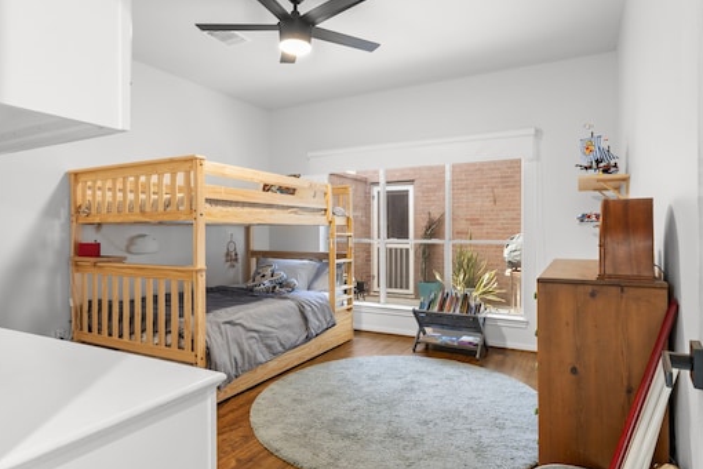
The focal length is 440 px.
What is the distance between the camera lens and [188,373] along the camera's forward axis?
105cm

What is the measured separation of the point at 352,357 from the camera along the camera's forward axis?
3.78m

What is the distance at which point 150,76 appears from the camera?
13.0 ft

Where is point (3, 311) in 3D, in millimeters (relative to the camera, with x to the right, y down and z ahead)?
(-2404, 530, 3149)

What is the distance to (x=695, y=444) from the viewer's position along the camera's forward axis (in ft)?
3.51

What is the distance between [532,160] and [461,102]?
883mm

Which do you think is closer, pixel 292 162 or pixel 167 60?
pixel 167 60

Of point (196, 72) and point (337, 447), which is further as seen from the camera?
point (196, 72)

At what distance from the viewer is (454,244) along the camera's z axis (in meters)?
4.50

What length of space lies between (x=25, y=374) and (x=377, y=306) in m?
3.81

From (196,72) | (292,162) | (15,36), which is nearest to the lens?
(15,36)

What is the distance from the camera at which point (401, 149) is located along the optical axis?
446 cm

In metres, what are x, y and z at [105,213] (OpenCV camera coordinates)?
(-1.77, -0.15, 3.27)

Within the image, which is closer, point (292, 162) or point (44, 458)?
point (44, 458)

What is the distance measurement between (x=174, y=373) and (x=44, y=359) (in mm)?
386

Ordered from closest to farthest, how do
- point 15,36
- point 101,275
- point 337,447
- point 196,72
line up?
point 15,36
point 337,447
point 101,275
point 196,72

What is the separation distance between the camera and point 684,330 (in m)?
1.30

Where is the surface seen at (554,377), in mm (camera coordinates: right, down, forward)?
(721, 505, 1547)

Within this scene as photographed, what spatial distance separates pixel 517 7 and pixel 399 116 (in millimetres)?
1753

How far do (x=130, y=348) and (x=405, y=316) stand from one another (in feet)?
8.28

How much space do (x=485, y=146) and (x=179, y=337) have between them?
3.02m

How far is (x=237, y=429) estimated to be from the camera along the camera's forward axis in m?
2.46

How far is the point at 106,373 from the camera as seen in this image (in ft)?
3.42
